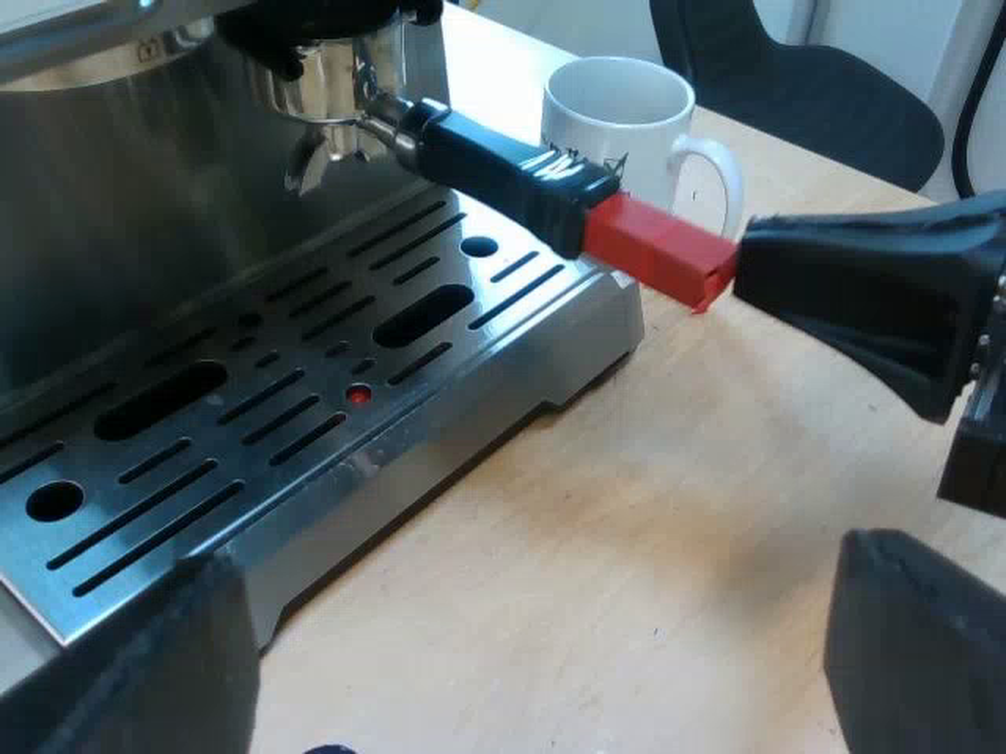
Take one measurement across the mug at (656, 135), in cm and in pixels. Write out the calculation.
Real span ≈ 11.6 cm
Opposite edges: (549, 82), (740, 177)
Apparent span = √((740 - 549)² + (177 - 82)²) = 213 px
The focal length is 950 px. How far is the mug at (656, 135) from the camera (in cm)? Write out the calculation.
Distance from the camera = focal length × real span / apparent span = 950 × 11.6 / 213 = 51.7 cm
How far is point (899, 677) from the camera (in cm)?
10.2
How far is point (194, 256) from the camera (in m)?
0.41
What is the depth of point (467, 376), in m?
0.40
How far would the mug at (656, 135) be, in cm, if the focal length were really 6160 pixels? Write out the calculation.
Distance from the camera = focal length × real span / apparent span = 6160 × 11.6 / 213 = 335.5 cm
